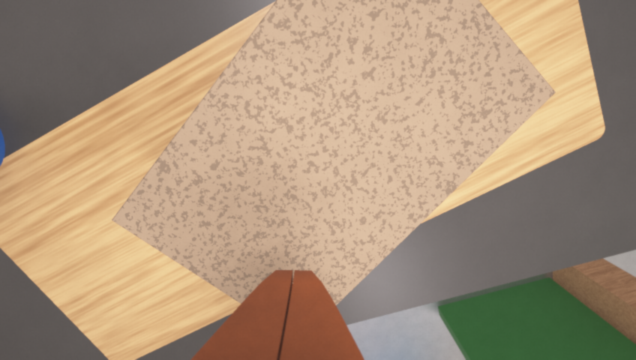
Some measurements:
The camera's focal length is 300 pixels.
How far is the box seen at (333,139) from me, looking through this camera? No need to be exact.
0.20 m
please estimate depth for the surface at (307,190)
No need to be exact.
0.21 m
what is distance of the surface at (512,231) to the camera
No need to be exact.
0.33 m
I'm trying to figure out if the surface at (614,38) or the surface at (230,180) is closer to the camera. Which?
the surface at (230,180)
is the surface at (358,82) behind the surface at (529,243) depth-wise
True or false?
false
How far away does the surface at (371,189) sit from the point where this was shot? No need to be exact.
0.21 m
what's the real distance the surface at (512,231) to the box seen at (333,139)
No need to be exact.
0.26 m
